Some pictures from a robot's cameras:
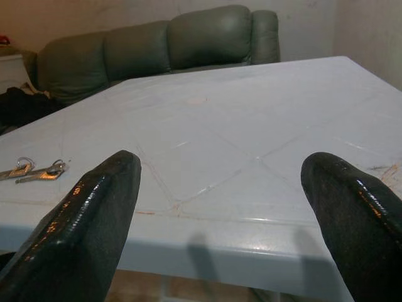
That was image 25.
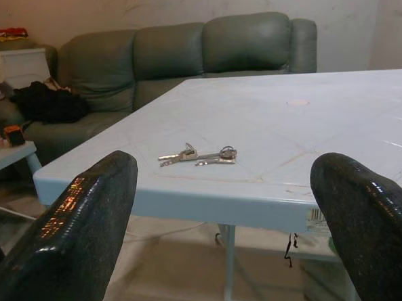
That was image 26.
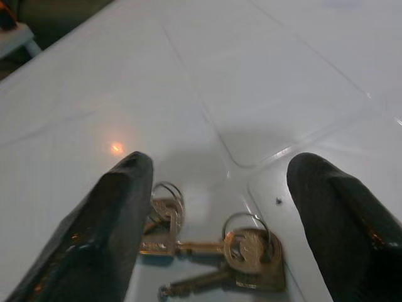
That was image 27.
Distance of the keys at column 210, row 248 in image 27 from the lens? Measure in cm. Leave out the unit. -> 12.3
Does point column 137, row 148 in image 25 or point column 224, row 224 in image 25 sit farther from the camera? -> point column 137, row 148 in image 25
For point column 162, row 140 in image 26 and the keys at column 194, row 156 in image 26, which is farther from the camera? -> point column 162, row 140 in image 26
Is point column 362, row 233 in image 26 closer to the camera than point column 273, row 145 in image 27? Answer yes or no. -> Yes.
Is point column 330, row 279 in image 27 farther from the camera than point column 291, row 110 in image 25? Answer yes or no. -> No.
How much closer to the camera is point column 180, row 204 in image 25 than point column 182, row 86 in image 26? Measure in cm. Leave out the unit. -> 69.4
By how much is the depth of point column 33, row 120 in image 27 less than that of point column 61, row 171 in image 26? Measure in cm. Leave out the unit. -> 18.1
